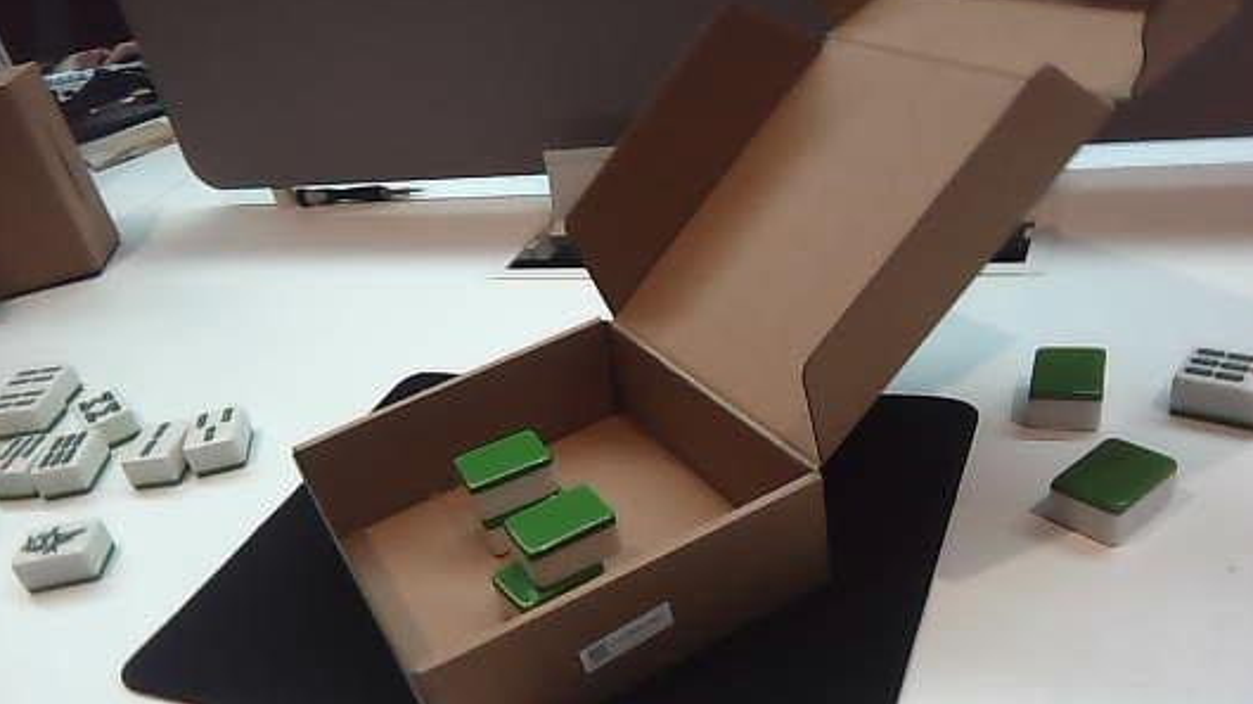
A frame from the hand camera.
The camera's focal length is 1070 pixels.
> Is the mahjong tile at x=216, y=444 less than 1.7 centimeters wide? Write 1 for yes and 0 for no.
0
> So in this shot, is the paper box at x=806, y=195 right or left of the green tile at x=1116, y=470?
left
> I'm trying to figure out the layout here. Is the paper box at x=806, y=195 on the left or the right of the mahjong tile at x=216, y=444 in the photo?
right
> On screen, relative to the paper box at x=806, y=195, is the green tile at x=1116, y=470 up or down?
down
